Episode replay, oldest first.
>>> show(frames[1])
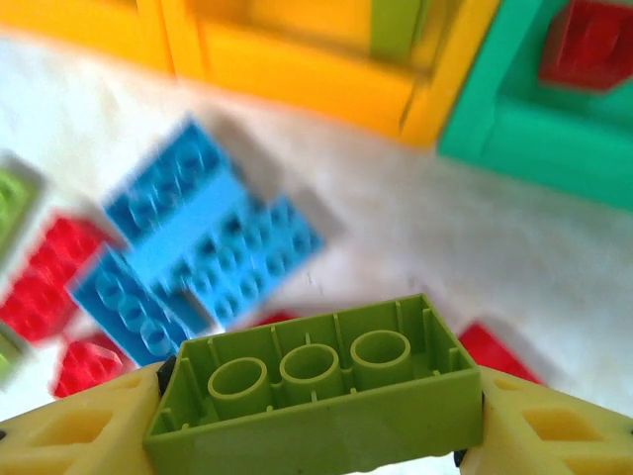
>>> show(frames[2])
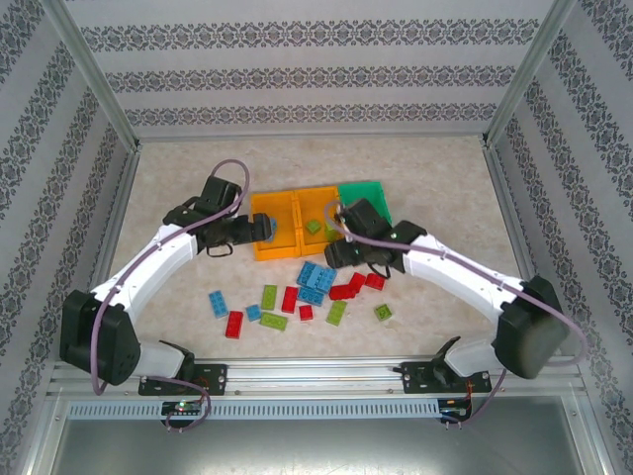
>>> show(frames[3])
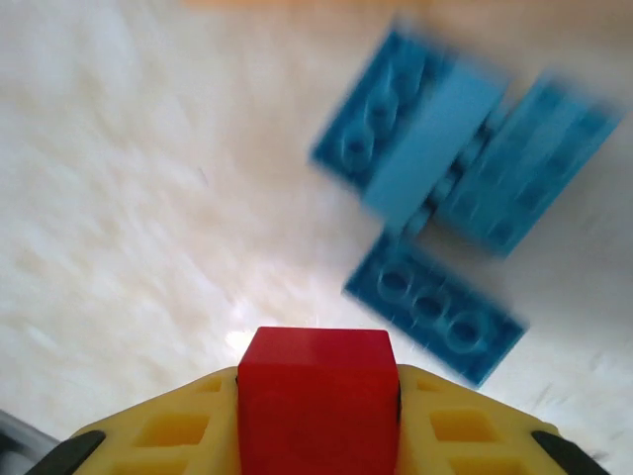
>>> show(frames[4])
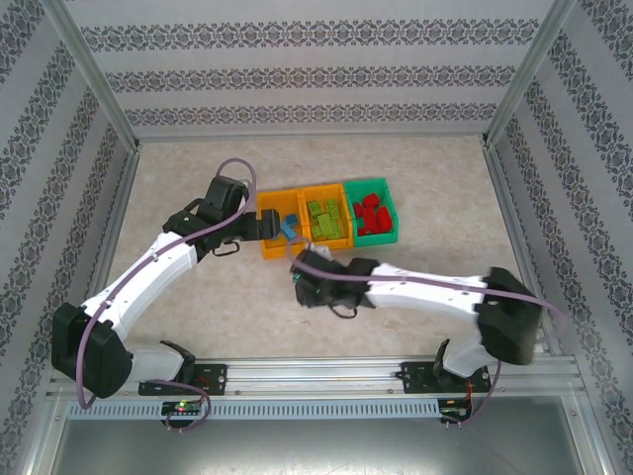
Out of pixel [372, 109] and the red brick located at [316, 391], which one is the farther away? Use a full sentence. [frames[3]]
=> When pixel [372, 109] and the red brick located at [316, 391] are compared by camera distance, the farther is pixel [372, 109].
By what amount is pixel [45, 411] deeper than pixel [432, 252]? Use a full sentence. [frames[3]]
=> From the camera, pixel [45, 411] is more distant than pixel [432, 252] by 6.5 cm.
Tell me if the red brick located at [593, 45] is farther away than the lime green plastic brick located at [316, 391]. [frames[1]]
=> yes
